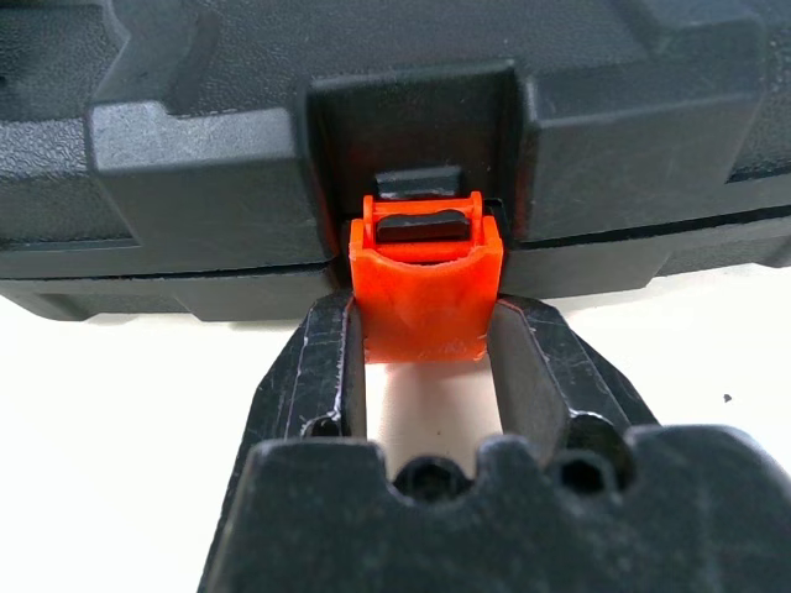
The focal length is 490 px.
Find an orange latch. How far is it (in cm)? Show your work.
Position in the image: (425, 289)
Edge pixels: (353, 280), (500, 276)
Size in the image = sqrt((500 - 353)^2 + (280 - 276)^2) = 147 px
Actual size: about 2.9 cm
Depth = focal length * actual size / size in the image = 490 * 2.9 / 147 = 9.7 cm
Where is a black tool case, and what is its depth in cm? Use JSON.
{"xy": [249, 110], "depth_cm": 8.3}
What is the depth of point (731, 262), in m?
0.128
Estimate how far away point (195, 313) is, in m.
0.121
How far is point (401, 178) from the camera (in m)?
0.095
